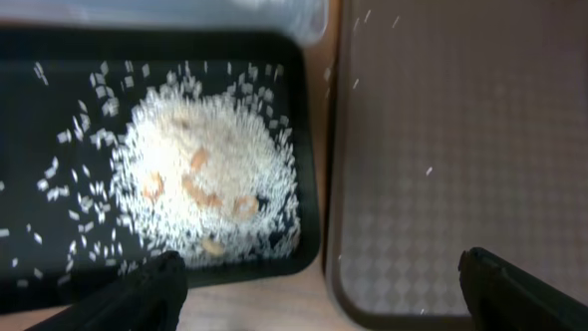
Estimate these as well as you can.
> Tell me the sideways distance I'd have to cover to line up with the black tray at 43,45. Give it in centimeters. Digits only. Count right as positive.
-20.9
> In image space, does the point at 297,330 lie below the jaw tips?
yes
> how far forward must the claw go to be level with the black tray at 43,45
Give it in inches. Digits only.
7.1
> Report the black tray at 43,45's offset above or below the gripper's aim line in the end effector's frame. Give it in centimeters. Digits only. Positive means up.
3.8
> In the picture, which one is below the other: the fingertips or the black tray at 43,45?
the fingertips
